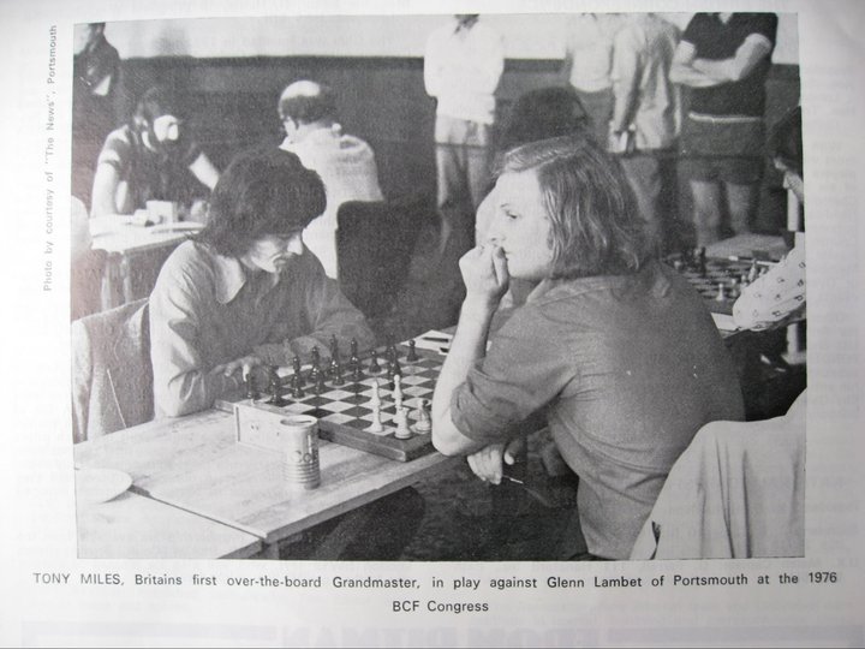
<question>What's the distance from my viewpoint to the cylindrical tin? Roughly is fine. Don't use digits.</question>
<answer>One hundred eighty-two centimetres.</answer>
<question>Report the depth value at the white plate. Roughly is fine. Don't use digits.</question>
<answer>One hundred ninety centimetres.</answer>
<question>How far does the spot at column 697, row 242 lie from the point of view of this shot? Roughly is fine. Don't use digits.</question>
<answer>One hundred ninety-one centimetres.</answer>
